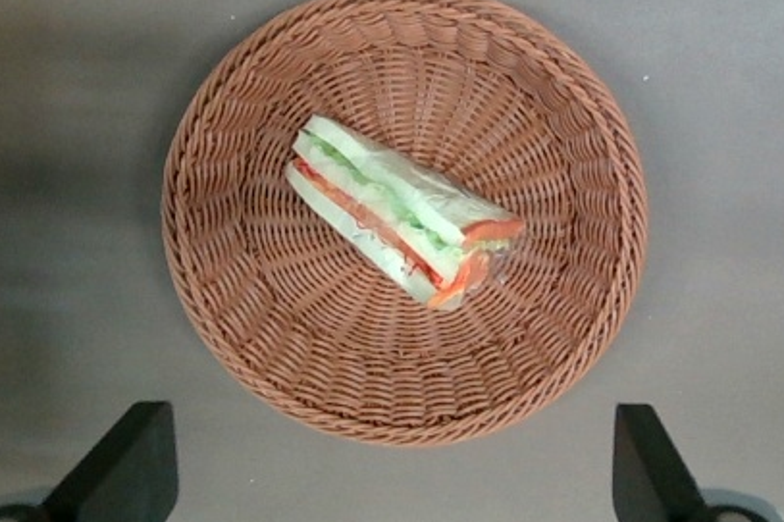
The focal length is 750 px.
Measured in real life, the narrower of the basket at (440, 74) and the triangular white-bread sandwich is the triangular white-bread sandwich.
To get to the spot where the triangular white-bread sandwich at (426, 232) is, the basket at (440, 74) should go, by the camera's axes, 0.5 centimeters left, 9.3 centimeters down and 7.7 centimeters back.
